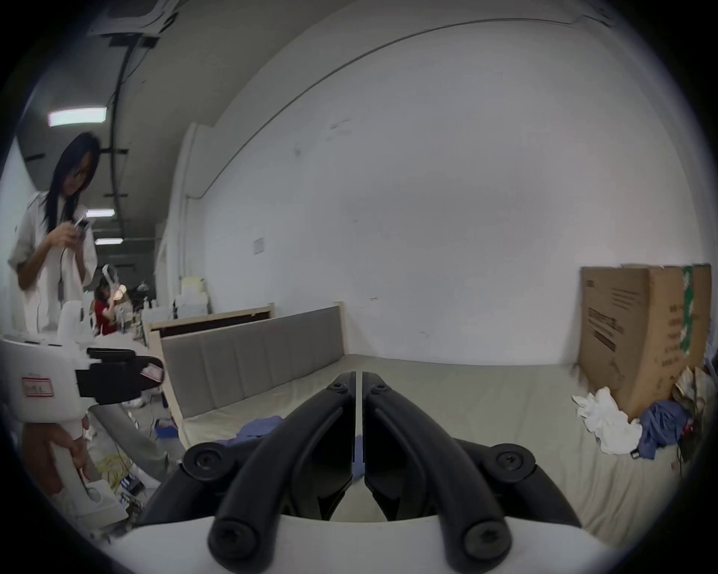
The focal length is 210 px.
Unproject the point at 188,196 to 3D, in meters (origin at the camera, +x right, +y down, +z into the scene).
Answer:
(-3.709, -1.984, 3.359)

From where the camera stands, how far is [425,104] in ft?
3.438

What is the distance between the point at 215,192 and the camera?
3021 millimetres

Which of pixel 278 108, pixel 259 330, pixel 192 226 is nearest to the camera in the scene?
pixel 259 330

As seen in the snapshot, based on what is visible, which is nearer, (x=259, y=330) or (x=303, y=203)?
(x=259, y=330)

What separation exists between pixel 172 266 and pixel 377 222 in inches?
164.68

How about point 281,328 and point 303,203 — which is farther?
point 303,203

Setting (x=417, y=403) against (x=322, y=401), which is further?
(x=417, y=403)

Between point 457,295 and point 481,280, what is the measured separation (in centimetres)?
15.5

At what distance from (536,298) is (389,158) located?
1.229 metres

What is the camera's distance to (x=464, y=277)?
106.2 centimetres

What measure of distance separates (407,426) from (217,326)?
193.5cm

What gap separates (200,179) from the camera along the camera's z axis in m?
3.305

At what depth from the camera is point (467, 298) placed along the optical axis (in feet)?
3.477

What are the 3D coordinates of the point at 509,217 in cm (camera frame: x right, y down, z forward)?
(78.4, -36.5, 89.0)

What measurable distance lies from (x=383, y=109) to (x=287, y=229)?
1.325m

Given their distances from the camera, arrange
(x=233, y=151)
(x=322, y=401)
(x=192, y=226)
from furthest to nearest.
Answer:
1. (x=192, y=226)
2. (x=233, y=151)
3. (x=322, y=401)

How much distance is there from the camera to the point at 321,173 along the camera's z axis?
1587 mm

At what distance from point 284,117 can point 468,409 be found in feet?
9.907

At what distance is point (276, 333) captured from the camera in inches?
41.01

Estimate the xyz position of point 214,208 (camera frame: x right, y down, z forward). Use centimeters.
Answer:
(-254.1, -139.2, 302.7)

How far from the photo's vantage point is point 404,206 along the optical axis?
1227mm

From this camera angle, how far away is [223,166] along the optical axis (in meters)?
2.724
